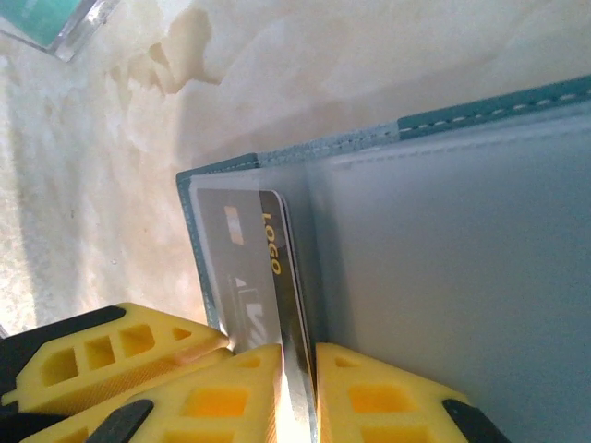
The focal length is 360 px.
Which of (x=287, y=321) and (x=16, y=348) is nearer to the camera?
(x=287, y=321)

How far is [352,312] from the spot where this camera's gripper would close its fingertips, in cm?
1.9

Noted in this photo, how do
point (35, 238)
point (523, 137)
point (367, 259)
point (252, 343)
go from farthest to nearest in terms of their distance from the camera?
point (35, 238), point (252, 343), point (367, 259), point (523, 137)

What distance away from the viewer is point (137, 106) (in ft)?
0.53

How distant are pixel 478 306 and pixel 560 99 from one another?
4.3 cm

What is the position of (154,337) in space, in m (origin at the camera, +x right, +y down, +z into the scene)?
(-0.048, 0.038, 0.123)

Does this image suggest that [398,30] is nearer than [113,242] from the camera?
Yes

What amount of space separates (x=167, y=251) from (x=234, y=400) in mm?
110

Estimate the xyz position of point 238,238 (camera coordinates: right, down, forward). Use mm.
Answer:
(-17, 4, 106)

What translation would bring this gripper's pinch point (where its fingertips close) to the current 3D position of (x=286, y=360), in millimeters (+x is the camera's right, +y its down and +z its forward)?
(-3, 1, 4)

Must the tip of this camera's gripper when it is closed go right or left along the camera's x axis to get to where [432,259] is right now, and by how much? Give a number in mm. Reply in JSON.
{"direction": "right", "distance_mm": 30}

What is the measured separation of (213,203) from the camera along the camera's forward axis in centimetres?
11.8

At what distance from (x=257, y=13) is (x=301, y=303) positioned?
0.283 feet

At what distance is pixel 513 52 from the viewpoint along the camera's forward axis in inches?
2.77

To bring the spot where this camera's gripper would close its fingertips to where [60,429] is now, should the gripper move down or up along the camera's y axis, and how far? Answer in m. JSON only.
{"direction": "down", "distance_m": 0.021}

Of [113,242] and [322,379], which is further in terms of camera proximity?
[113,242]

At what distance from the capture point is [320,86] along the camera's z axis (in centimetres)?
10.0

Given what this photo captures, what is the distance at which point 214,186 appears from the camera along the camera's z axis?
0.12 m

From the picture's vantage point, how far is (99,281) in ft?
0.75

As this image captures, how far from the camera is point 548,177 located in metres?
0.07

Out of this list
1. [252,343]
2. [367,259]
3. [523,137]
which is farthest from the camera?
[252,343]

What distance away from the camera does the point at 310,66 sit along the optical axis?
0.10m

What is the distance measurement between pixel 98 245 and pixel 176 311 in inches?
3.26

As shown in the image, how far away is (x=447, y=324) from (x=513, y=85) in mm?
52

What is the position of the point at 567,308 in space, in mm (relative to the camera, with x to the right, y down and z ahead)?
(51, 16, 67)

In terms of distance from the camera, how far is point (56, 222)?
0.852 ft
